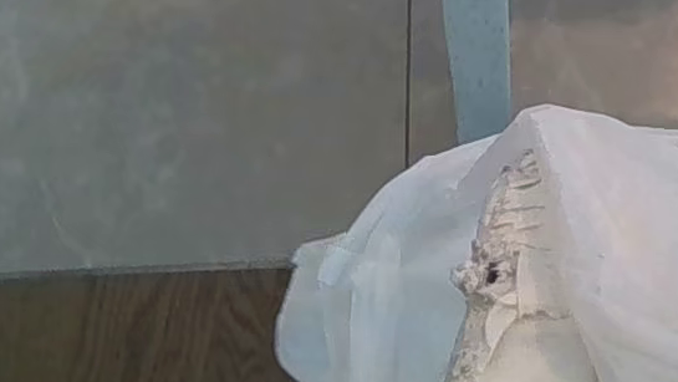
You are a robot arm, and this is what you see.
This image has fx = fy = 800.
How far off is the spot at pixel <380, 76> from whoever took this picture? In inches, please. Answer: Roughly 34.3 in.
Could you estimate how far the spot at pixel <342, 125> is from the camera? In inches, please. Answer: Roughly 33.4 in.
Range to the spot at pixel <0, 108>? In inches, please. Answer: Roughly 36.9 in.
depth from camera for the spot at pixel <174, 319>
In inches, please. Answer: Roughly 30.6 in.
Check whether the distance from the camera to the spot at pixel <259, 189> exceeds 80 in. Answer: Nope.
